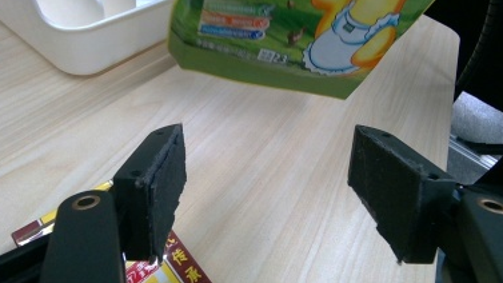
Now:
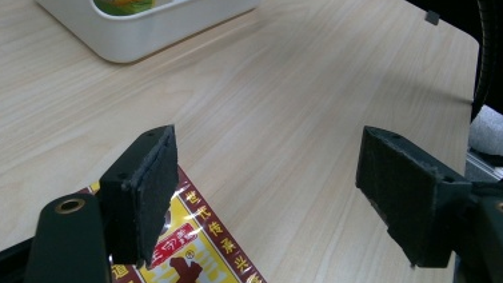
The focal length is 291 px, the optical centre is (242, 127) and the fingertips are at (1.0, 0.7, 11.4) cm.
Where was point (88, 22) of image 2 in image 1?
[43, 33]
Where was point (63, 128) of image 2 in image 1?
[18, 151]
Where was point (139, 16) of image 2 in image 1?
[96, 25]
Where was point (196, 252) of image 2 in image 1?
out of view
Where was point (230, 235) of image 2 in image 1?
[195, 263]
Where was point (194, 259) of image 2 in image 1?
out of view
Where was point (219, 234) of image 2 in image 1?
[183, 262]
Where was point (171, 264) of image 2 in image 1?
out of view
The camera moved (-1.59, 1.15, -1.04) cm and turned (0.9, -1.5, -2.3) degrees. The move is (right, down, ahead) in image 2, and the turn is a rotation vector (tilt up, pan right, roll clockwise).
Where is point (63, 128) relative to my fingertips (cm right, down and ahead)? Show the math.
Same point in image 1: (18, 151)
Lens distortion: small
With the camera's turn undone = (18, 151) rotated by (-0.9, 1.5, 2.3) degrees = (29, 146)
Shift in x = 29 - 63 = -34 px
Pixels from centre = 29 - 242 = -213 px
Depth = (focal length * move right - pixels from centre * move ahead) / shift = (291 * (-1.59) - (-213) * (-1.04)) / (-34) = (-462.69 - 221.52) / (-34) = -684.21 / (-34) = 20.1 cm
Right of the camera = (x - centre x) * depth / focal length = (63 - 242) * 20.1 / 291 = -12.4 cm
Down from the camera = (y - centre y) * depth / focal length = (128 - 127) * 20.1 / 291 = 0.1 cm
Offset = (right, down, depth) - fingertips = (-12.4, 0.1, 20.1) - (1.0, 0.7, 11.4) = (-13.4, -0.6, 8.7) cm
Would the fingertips close on that exact spot? no
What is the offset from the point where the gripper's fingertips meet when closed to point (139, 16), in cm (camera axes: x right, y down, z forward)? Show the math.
Same point in image 1: (96, 25)
Lens distortion: small
With the camera's turn undone = (96, 25) rotated by (-0.9, 1.5, 2.3) degrees = (110, 26)
Shift in x = 110 - 139 = -29 px
Pixels from centre = 110 - 242 = -132 px
Depth = (focal length * move right - pixels from centre * move ahead) / shift = (291 * (-1.59) - (-132) * (-1.04)) / (-29) = (-462.69 - 137.28) / (-29) = -599.97 / (-29) = 20.7 cm
Right of the camera = (x - centre x) * depth / focal length = (139 - 242) * 20.7 / 291 = -7.3 cm
Down from the camera = (y - centre y) * depth / focal length = (16 - 127) * 20.7 / 291 = -7.9 cm
Offset = (right, down, depth) - fingertips = (-7.3, -7.9, 20.7) - (1.0, 0.7, 11.4) = (-8.3, -8.6, 9.3) cm
Would the fingertips close on that exact spot? no
